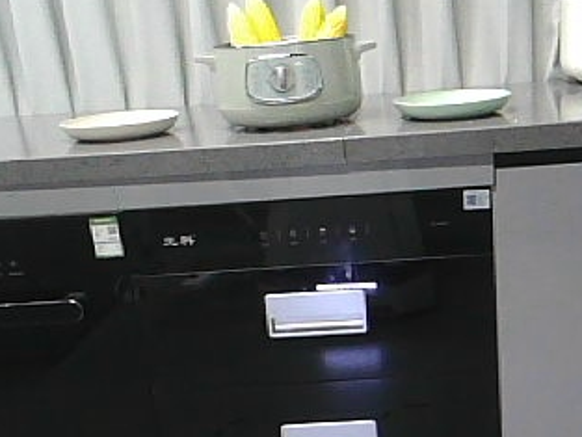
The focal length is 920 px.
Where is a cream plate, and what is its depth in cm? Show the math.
Position in the image: (447, 103)
Opposite edges: (397, 107), (506, 101)
Size in the image = √((506 - 397)² + (107 - 101)²) = 109 px
Real size ≈ 17.5 cm
Depth = focal length · real size / size in the image = 920 · 17.5 / 109 = 147.7 cm
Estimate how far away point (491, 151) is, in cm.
138.5
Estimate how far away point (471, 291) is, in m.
1.479
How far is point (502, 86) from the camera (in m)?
1.939
